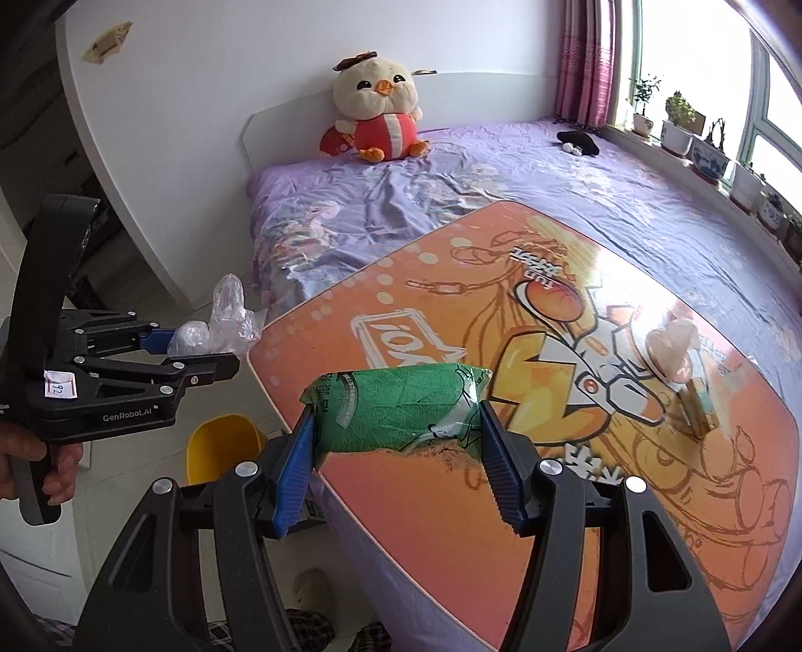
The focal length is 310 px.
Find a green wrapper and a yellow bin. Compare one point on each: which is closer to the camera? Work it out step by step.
Green wrapper: pixel (399, 408), depth ~ 10.6 cm
Yellow bin: pixel (229, 440), depth ~ 64.3 cm
Depths: 10.6 < 64.3
Answer: green wrapper
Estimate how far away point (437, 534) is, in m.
0.144
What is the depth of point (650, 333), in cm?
22.2
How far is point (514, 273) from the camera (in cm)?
28.0
